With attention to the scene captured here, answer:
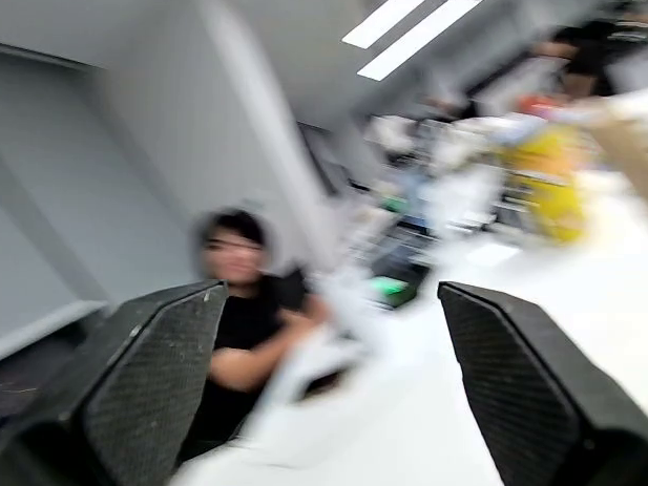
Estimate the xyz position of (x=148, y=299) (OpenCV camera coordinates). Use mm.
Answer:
(-39, 13, 70)

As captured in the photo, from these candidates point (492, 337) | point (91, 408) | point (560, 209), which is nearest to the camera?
point (91, 408)

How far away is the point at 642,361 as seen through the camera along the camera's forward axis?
0.261 metres

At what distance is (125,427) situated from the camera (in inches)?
2.08

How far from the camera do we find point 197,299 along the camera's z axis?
0.079m

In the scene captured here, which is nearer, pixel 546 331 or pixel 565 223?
pixel 546 331

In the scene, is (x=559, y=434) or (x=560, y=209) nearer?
(x=559, y=434)

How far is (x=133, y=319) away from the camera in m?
0.064

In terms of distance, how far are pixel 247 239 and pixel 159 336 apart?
937 mm

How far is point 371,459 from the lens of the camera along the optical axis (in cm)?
34.7

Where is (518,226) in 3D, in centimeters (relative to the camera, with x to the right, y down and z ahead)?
(36.7, -3.1, 60.1)

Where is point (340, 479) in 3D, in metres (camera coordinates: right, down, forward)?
(0.019, 0.272, 0.346)

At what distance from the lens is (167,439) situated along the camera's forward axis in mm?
64

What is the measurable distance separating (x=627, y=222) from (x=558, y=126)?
0.172 m

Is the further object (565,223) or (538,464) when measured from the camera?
(565,223)

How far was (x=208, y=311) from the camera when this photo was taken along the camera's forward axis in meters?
0.083

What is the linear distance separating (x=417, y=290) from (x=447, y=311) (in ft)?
1.968

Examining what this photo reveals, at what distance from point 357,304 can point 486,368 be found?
0.458 meters

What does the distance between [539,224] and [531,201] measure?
2.06 inches

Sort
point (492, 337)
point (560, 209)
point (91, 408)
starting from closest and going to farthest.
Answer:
1. point (91, 408)
2. point (492, 337)
3. point (560, 209)

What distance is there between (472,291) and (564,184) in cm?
49.8

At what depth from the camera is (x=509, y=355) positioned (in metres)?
0.061

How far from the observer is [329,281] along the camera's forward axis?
0.516m
